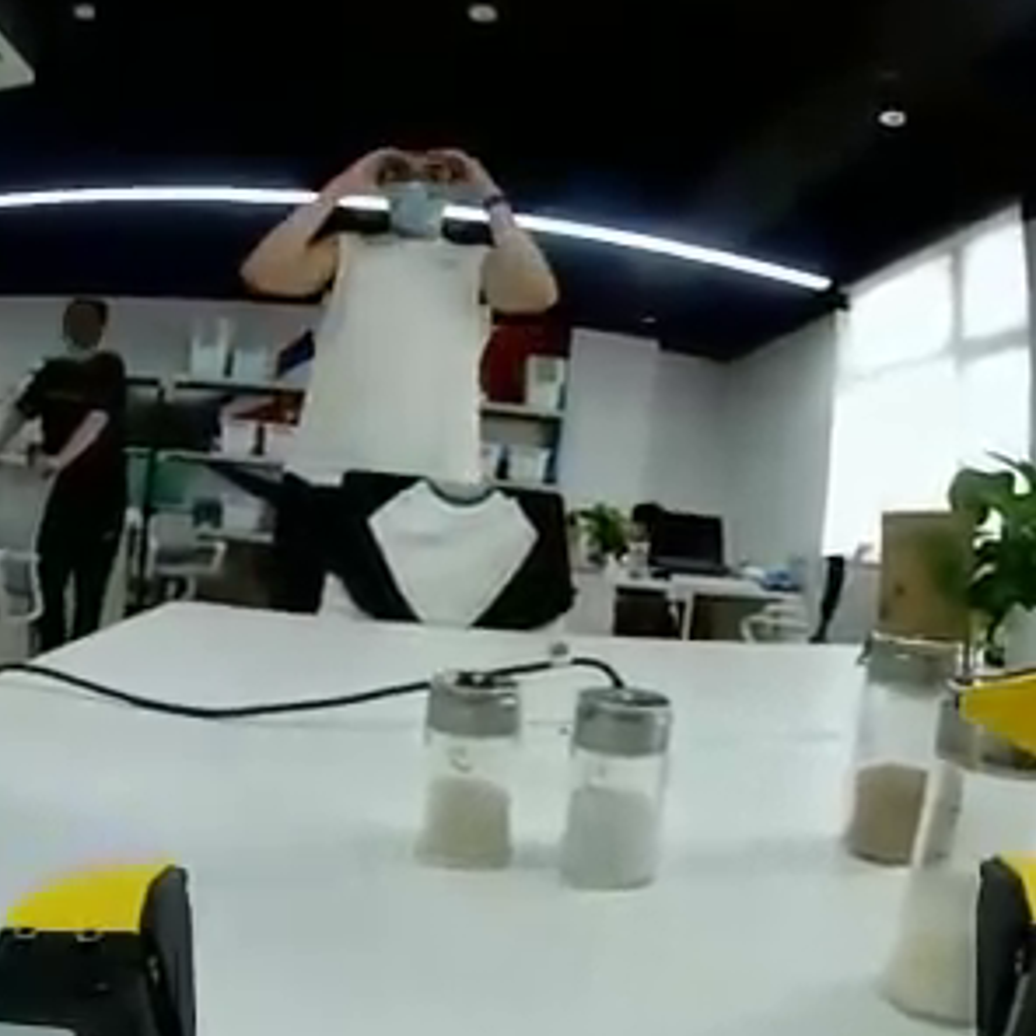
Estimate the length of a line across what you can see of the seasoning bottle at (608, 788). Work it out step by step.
Actual size ≈ 4.0 cm
Endpoints: (575, 785), (662, 794)
Apparent size = √((662 − 575)² + (794 − 785)²) = 87 px
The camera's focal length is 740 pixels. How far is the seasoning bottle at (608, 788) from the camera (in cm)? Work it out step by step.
Distance = focal length × actual size ÷ apparent size = 740 × 4.0 ÷ 87 = 34.0 cm
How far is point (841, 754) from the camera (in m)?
0.589
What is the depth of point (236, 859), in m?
0.288
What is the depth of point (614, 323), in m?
5.230
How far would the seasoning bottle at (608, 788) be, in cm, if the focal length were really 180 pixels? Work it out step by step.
Distance = focal length × actual size ÷ apparent size = 180 × 4.0 ÷ 87 = 8.3 cm
